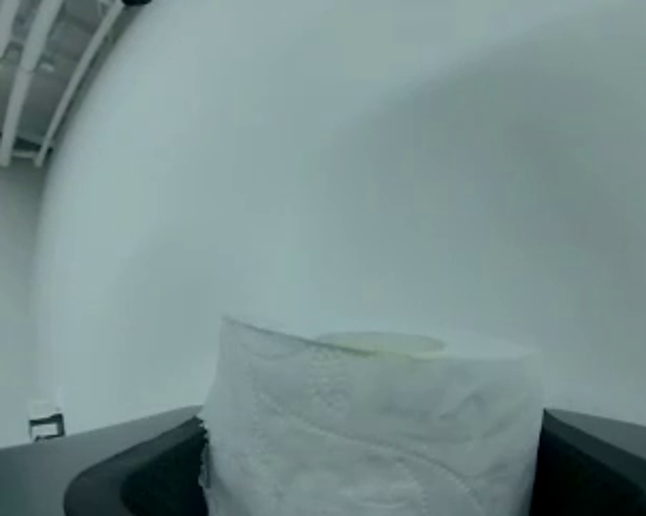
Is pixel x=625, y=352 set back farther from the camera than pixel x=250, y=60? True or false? False.
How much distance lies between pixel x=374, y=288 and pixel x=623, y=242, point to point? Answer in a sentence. The distance is about 154 mm.
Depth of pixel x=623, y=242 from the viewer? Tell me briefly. About 121 mm.
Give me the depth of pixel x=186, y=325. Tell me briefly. Around 362 mm.
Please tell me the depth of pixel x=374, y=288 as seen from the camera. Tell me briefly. About 215 mm.
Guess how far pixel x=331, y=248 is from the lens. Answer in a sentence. I'd say 242 mm.
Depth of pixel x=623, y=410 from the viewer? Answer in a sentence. The camera is 110 mm from pixel x=623, y=410.
